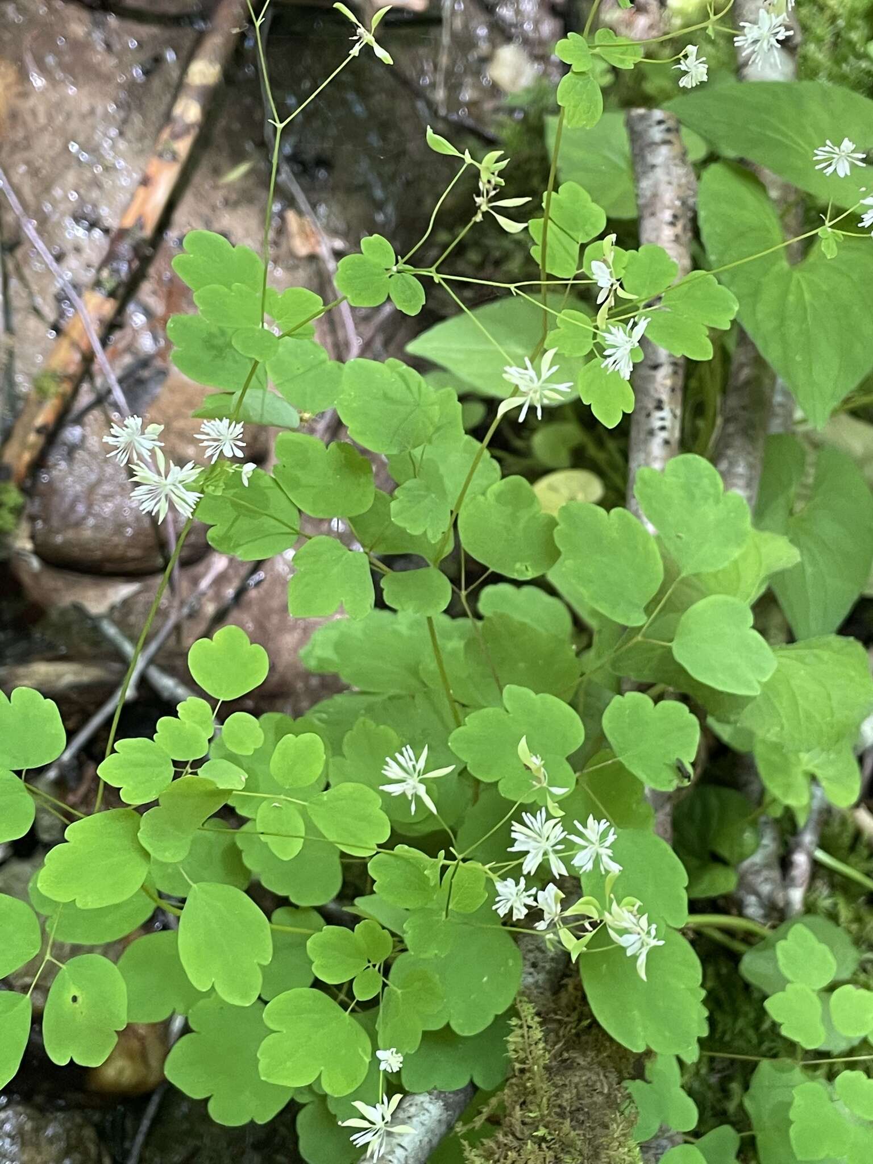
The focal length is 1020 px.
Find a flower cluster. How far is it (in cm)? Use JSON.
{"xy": [585, 860], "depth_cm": 26.6}
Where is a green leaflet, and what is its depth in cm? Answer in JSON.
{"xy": [648, 1000], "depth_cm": 29.2}
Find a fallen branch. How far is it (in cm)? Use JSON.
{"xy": [661, 366], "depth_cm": 42.6}
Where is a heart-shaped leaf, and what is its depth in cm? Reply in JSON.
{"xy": [723, 646], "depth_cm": 30.9}
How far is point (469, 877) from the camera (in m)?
0.27
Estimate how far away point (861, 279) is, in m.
0.35
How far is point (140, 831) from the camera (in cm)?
25.8
